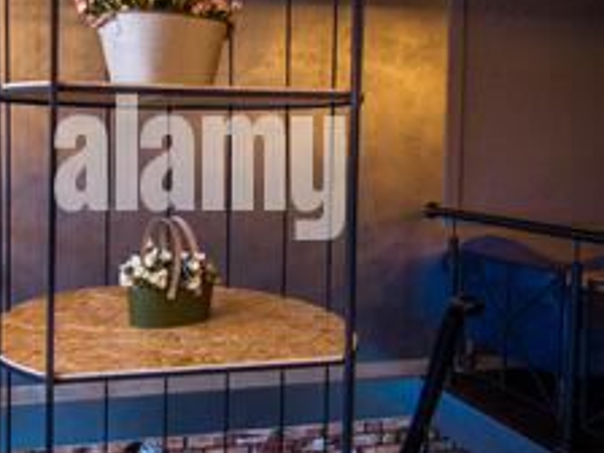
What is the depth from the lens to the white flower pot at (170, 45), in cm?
144.4
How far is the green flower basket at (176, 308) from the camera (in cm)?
161.7
